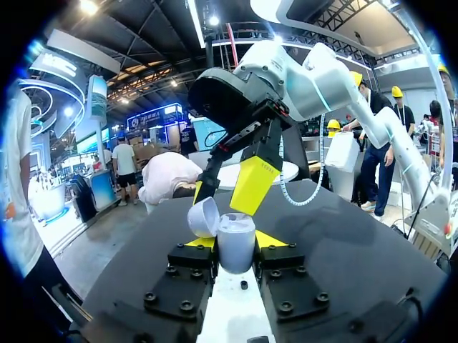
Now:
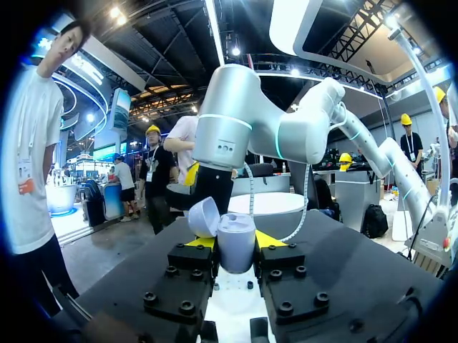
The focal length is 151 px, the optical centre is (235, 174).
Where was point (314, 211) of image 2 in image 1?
[307, 181]
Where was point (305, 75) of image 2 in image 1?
[289, 42]
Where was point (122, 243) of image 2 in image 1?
[115, 232]
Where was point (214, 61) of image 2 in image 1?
[191, 33]
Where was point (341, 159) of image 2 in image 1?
[329, 126]
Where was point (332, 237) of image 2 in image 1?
[330, 214]
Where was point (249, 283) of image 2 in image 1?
[240, 282]
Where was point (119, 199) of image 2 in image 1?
[108, 186]
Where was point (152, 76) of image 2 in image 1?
[128, 56]
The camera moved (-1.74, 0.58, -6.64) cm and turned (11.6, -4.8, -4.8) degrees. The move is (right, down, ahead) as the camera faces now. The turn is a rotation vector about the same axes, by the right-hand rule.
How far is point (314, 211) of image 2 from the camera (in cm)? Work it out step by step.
Same point in image 1: (307, 181)
Lens distortion: too large to triangulate
Estimated depth: about 65.3 cm
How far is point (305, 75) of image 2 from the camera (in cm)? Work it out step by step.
Same point in image 1: (289, 42)
Lens distortion: too large to triangulate
Estimated depth: about 281.8 cm
